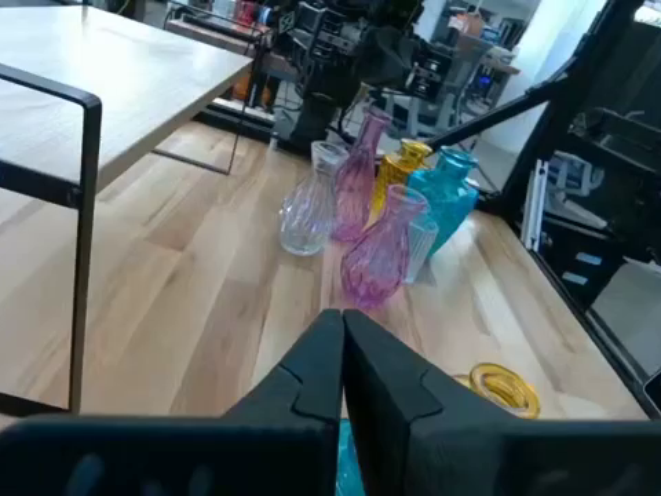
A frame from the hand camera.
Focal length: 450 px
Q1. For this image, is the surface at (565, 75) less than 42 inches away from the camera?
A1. yes

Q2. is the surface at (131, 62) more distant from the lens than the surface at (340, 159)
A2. no

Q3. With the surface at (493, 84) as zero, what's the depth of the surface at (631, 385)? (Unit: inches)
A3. -164.5

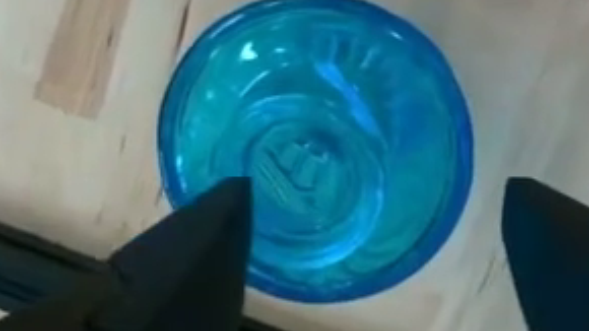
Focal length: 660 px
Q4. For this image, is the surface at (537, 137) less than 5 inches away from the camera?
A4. no

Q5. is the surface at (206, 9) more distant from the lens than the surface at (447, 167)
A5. yes

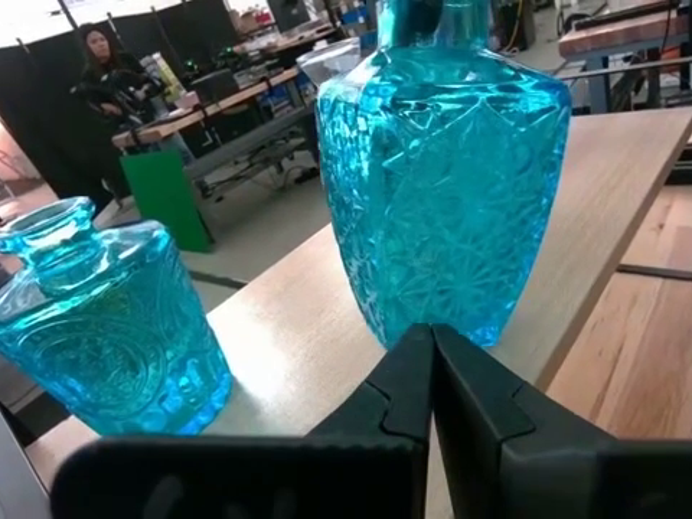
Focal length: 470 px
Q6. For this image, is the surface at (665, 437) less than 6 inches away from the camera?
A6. no

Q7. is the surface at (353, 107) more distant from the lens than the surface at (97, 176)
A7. no

